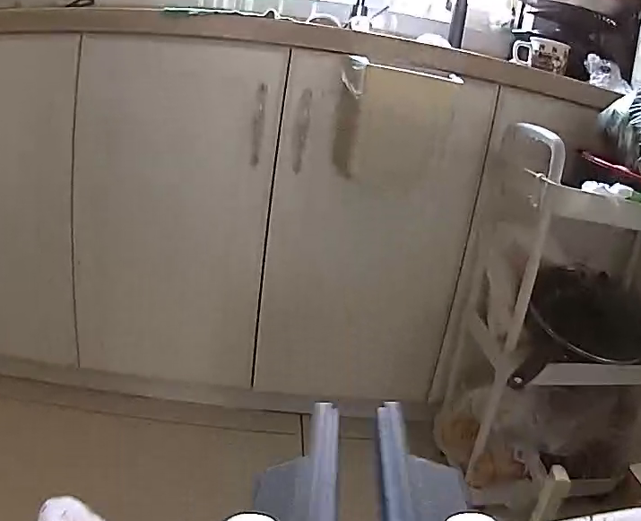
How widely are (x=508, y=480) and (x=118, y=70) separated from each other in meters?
0.987

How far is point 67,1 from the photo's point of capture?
1.264 meters

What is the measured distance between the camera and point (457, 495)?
0.293 ft

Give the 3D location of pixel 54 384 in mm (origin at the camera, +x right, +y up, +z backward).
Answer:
(-581, -262, -1080)

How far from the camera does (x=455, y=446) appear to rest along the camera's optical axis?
0.934 metres

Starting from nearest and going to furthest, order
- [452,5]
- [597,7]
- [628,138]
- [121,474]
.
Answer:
1. [628,138]
2. [121,474]
3. [597,7]
4. [452,5]

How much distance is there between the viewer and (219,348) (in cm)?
105.8

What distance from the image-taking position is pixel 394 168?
0.831 m

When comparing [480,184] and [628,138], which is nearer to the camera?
[628,138]

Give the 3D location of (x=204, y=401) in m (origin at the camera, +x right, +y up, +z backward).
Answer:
(-0.243, -0.291, -1.108)

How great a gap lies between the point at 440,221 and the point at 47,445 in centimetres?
85.4

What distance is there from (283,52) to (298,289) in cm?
42.3

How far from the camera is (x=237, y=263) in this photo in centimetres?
99.3

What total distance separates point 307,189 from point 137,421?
575 mm

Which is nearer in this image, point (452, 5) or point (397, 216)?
point (397, 216)

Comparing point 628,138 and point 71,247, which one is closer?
point 628,138

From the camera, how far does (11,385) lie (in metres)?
1.052

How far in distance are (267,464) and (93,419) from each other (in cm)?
36.7

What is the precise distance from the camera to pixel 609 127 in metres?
0.807

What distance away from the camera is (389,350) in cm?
107.3

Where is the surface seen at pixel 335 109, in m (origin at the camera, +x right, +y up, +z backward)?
(0.024, 0.252, -0.902)

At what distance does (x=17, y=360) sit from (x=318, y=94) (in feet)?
2.717

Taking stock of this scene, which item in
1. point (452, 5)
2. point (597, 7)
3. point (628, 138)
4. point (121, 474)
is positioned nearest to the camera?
point (628, 138)
